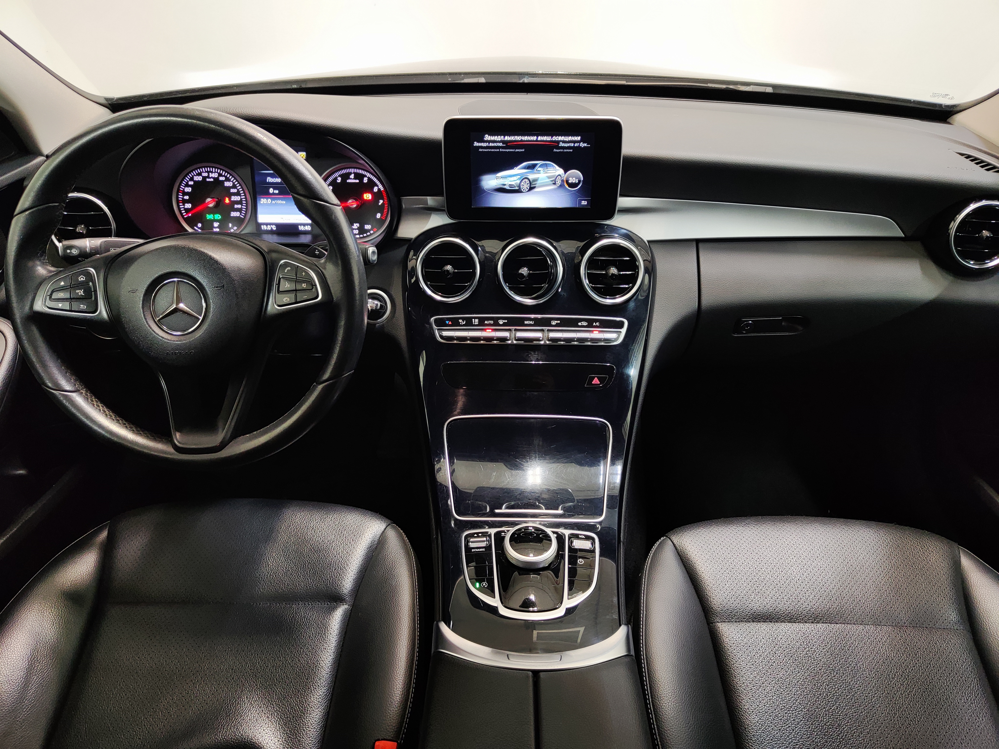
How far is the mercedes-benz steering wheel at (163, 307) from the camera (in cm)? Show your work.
Edge pixels: (6, 286), (366, 286)
Actual size ≈ 38.3 cm
Size in the image = 366 - 6 = 360 px
Focal length ≈ 690 px
Depth = focal length · actual size / size in the image = 690 · 38.3 / 360 = 73.4 cm
